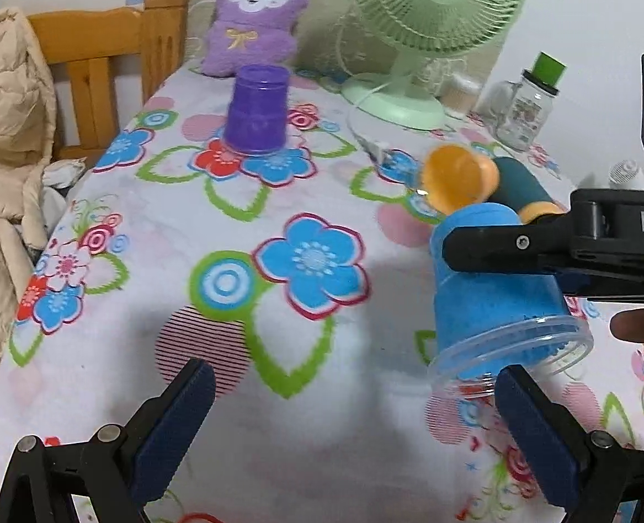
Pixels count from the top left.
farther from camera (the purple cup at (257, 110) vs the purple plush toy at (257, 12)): The purple plush toy.
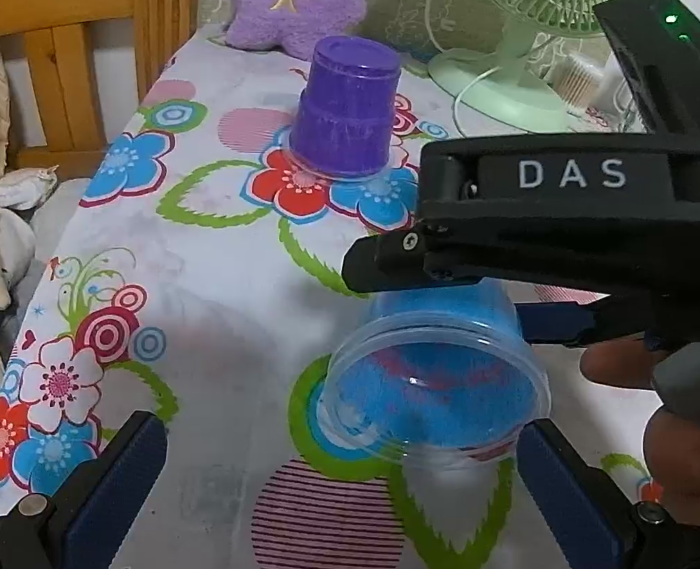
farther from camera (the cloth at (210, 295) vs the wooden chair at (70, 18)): The wooden chair.
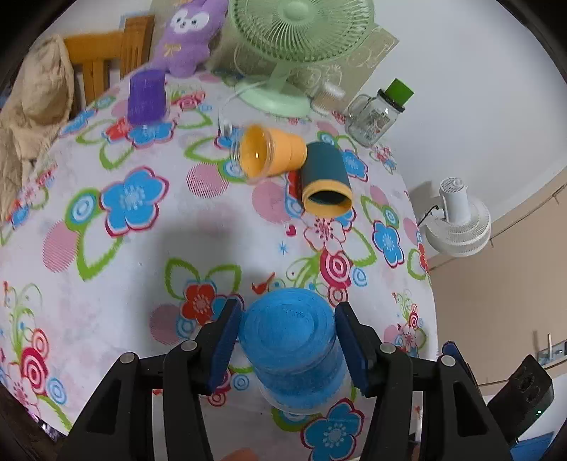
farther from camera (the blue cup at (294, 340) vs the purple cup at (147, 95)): The purple cup.
